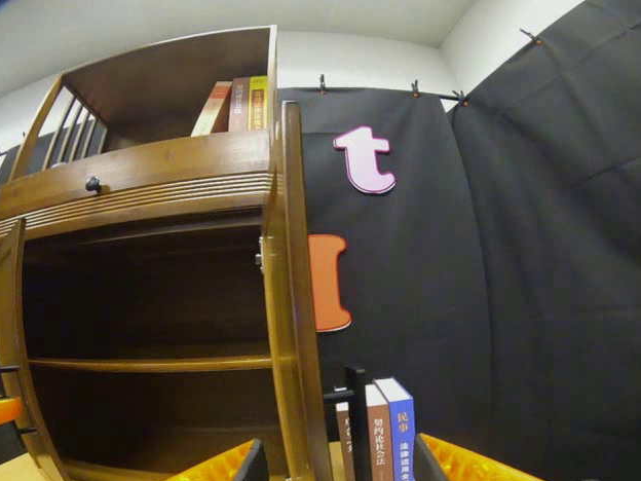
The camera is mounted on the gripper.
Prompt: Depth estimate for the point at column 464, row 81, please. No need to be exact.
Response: 71 in

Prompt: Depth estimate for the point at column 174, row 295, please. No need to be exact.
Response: 30 in

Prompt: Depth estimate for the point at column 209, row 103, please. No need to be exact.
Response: 28 in

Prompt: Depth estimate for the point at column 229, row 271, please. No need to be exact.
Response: 32 in

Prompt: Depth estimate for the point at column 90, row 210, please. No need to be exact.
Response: 17 in

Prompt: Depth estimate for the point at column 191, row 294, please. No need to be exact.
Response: 31 in

